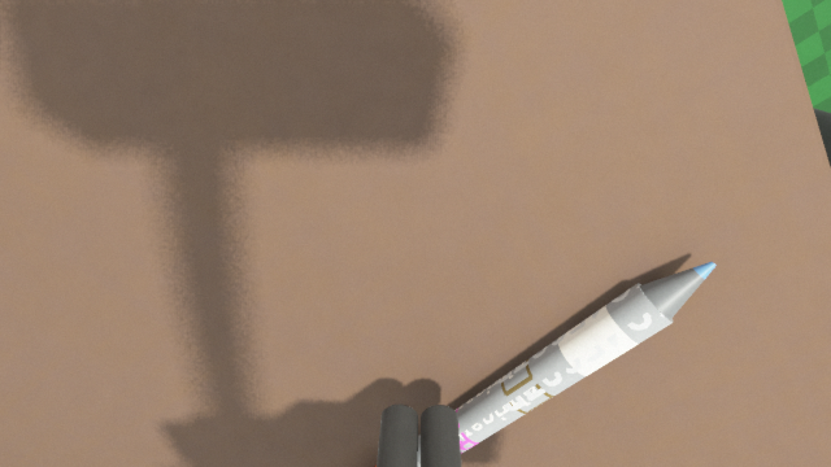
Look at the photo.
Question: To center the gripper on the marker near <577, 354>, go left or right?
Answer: right

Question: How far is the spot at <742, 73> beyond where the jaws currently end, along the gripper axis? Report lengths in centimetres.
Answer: 1.3 cm

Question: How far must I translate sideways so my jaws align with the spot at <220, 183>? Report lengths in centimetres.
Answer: left 4.7 cm

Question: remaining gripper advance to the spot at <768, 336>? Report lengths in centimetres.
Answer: 1.1 cm

